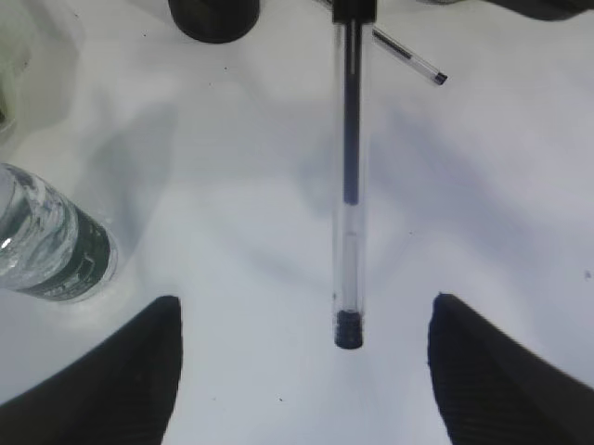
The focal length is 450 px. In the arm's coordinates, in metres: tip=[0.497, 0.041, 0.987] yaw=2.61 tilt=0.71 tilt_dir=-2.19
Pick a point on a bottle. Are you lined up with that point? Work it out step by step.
Bottle: at (57, 252)
Where the gripper would land, going straight down: (275, 354)
Gap right in the image ≈ -0.121 m
Gap up in the image ≈ 0.047 m
Image right, in the arm's axes = (cos(yaw), sin(yaw)) = (cos(2.61), sin(2.61)) = (-0.862, 0.507)
Image up, in the arm's axes = (-sin(yaw), cos(yaw)) = (-0.507, -0.862)
Move = gap right × image right + gap up × image up = -0.121 × (-0.862, 0.507) + 0.047 × (-0.507, -0.862) = (0.080, -0.102) m
Goal = tip + move = (0.497, 0.041) + (0.080, -0.102) = (0.577, -0.061) m
Length of the move = √(0.080² + (-0.102)²) = 0.130 m
Lined up (within 0.02 m)? 0.130 ≥ 0.02, so no
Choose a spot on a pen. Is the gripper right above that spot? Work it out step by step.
Pen: at (347, 238)
Where the gripper would land, going straight down: (275, 354)
Gap right in the image ≈ 0.053 m
Gap up in the image ≈ 0.087 m
Image right, in the arm's axes = (cos(yaw), sin(yaw)) = (cos(2.61), sin(2.61)) = (-0.862, 0.507)
Image up, in the arm's axes = (-sin(yaw), cos(yaw)) = (-0.507, -0.862)
Move = gap right × image right + gap up × image up = 0.053 × (-0.862, 0.507) + 0.087 × (-0.507, -0.862) = (-0.090, -0.048) m
Goal = tip + move = (0.497, 0.041) + (-0.090, -0.048) = (0.407, -0.007) m
Length of the move = √((-0.090)² + (-0.048)²) = 0.102 m
Lined up (within 0.02 m)? 0.102 ≥ 0.02, so no
